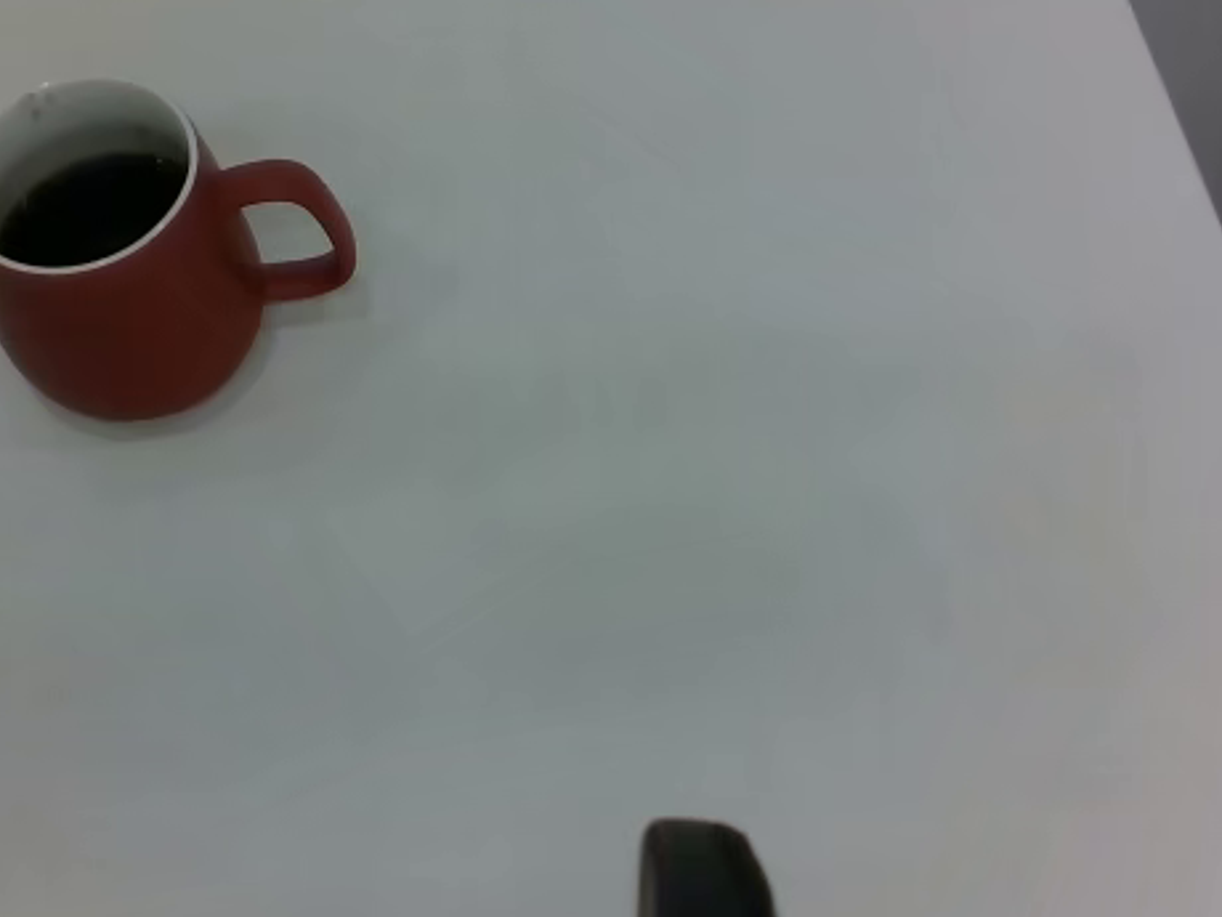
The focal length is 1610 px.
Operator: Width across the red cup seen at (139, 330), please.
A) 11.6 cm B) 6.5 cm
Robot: A
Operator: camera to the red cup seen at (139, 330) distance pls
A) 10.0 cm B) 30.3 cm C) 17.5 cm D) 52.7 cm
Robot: D
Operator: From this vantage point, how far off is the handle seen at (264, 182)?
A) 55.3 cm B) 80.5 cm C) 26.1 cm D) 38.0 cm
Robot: A
